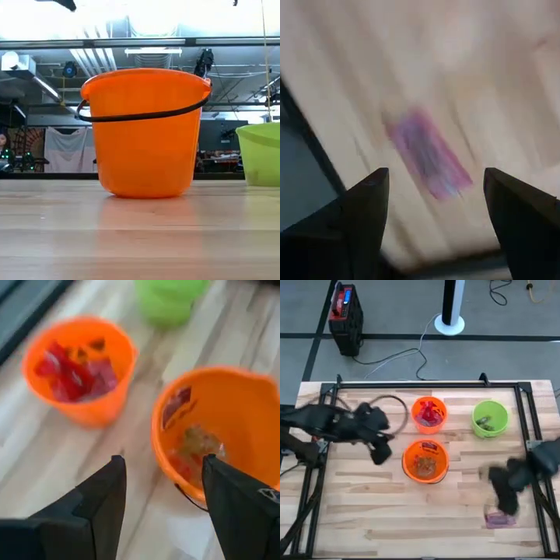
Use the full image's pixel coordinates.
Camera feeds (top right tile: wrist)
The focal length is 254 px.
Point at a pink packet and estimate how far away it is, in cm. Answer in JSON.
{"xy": [428, 155], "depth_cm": 30.8}
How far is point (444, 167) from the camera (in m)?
0.307
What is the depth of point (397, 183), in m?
0.333
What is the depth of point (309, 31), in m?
0.302
